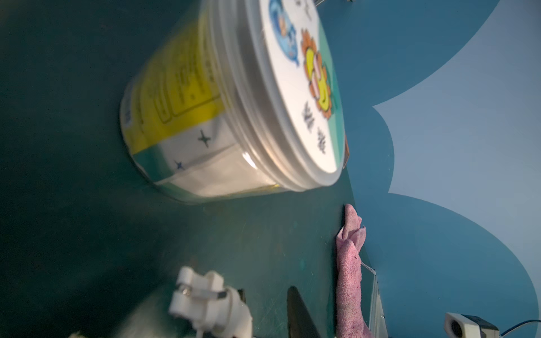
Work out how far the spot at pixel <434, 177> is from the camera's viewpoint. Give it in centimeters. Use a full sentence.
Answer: The range from the camera to the spot at pixel <434, 177> is 43.7 cm.
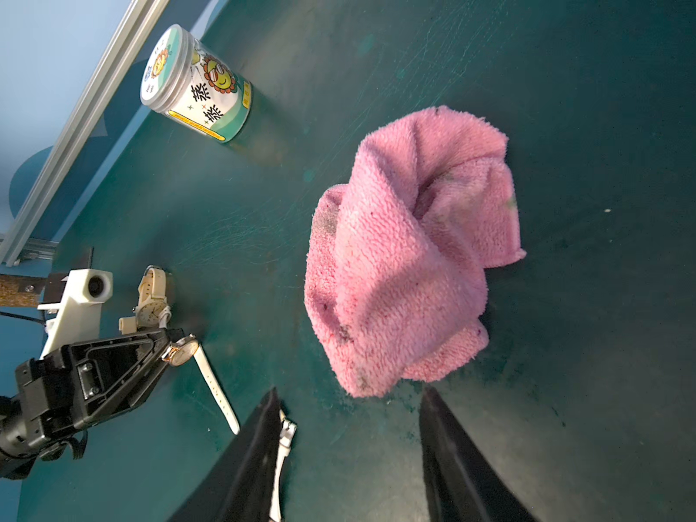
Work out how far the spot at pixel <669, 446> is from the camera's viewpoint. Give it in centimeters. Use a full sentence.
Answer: The range from the camera to the spot at pixel <669, 446> is 12.2 cm.
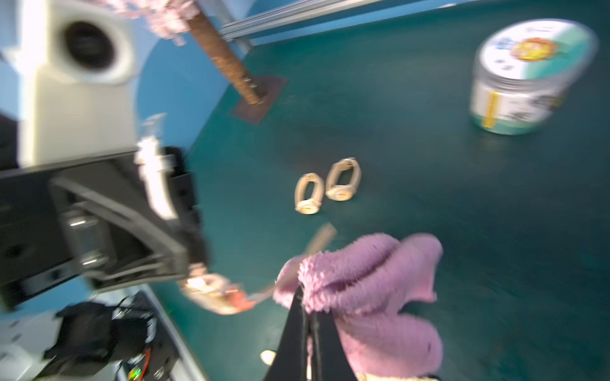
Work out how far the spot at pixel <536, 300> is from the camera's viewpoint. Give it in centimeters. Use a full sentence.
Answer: The range from the camera to the spot at pixel <536, 300> is 20.9 cm.
